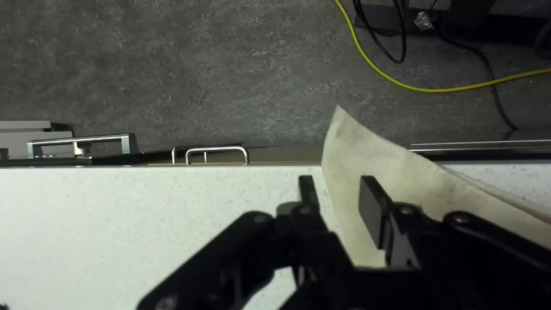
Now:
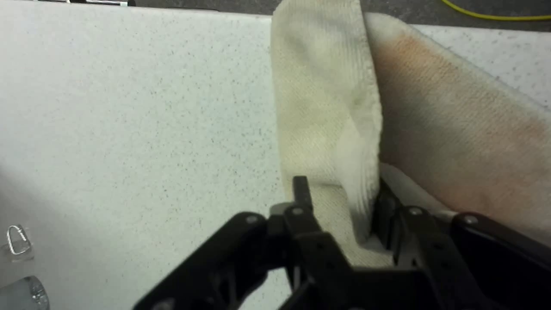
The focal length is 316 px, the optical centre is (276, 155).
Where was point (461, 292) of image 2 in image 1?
on the gripper
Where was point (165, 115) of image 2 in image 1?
hidden
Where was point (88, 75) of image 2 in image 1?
[138, 227]
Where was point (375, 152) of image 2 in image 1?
hidden
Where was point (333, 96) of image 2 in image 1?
hidden
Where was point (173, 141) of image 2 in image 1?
hidden
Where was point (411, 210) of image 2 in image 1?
on the gripper
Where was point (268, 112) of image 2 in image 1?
hidden
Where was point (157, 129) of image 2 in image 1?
hidden
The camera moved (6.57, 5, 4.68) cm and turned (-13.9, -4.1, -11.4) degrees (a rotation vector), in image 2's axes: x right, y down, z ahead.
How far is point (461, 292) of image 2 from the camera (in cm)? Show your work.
Same point in image 1: it moves with the camera, so can't triangulate
Depth ~ 7.5 cm
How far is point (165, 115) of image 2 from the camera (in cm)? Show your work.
Same point in image 1: hidden, so can't triangulate
Depth ~ 29.2 cm
